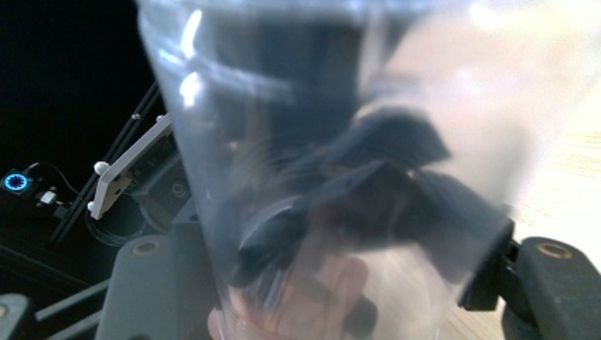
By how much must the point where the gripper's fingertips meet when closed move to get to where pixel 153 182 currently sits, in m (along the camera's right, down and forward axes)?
(-0.074, -0.003, 0.026)

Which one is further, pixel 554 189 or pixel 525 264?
pixel 554 189

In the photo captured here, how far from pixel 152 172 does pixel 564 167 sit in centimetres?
22.1

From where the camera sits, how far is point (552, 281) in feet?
0.192

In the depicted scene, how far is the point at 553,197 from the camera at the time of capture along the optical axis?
0.170 metres

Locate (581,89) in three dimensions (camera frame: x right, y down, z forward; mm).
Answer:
(178, -51, 192)

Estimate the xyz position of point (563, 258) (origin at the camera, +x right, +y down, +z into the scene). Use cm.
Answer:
(5.6, 1.9, 6.4)

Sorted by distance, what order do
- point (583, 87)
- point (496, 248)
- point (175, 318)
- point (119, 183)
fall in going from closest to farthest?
point (175, 318)
point (496, 248)
point (119, 183)
point (583, 87)

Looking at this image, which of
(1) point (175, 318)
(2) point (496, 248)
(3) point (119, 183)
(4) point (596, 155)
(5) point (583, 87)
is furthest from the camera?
(5) point (583, 87)

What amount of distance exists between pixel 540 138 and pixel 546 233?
0.066 metres

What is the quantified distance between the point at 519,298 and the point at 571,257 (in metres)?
0.014

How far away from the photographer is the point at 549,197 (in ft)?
0.563

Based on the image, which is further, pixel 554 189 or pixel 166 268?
pixel 554 189

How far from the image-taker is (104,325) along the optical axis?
4.7 centimetres

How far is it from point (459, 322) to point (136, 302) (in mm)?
183

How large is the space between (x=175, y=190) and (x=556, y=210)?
0.199 metres

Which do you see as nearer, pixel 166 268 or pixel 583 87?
pixel 166 268

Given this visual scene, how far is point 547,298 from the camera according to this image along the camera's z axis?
0.182 feet

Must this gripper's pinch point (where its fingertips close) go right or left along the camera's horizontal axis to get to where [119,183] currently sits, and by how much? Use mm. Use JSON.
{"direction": "left", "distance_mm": 87}

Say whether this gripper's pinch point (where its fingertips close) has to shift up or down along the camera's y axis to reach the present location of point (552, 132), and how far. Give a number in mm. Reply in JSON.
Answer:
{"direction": "up", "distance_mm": 33}

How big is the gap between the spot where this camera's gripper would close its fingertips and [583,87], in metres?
0.197

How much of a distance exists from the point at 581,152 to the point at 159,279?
0.219 meters

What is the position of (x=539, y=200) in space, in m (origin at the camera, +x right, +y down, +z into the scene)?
(0.139, 0.017, 0.176)

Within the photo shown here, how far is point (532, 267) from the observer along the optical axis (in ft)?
0.207

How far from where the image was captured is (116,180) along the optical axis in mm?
131

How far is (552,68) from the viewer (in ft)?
0.637

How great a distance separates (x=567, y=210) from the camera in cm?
16.1
